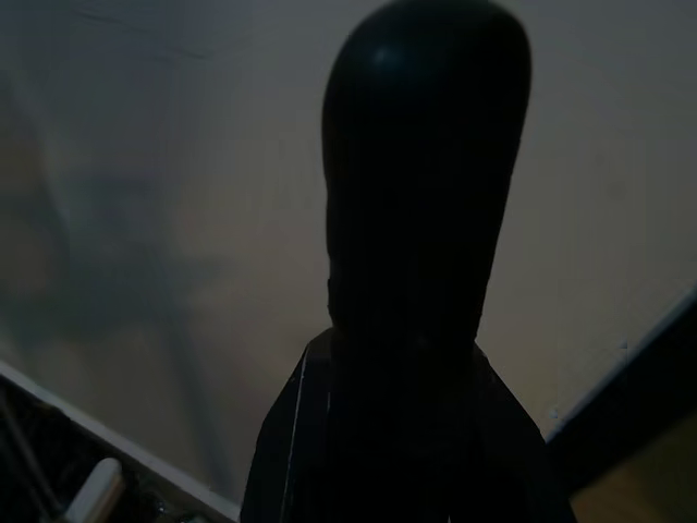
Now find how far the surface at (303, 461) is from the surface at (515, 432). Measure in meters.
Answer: 0.035
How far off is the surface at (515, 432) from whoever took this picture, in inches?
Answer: 2.8
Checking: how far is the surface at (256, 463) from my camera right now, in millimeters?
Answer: 69
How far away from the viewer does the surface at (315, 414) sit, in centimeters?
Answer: 7.2
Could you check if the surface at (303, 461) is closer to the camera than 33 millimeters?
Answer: No.
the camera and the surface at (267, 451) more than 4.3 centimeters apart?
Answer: Yes.
